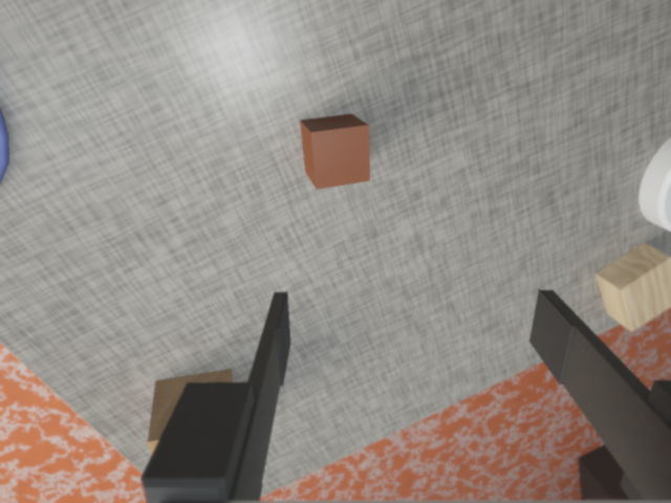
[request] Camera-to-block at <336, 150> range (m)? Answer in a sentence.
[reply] I'd say 0.237 m.
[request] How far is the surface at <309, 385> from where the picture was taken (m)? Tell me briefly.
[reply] Approximately 0.356 m.
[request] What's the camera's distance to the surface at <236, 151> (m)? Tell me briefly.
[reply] Estimated at 0.255 m.
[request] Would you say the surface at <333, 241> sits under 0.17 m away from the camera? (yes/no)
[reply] no
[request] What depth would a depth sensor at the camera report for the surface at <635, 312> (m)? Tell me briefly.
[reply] Estimated at 0.374 m.
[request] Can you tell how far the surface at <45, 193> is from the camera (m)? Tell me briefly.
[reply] Somewhere near 0.239 m.
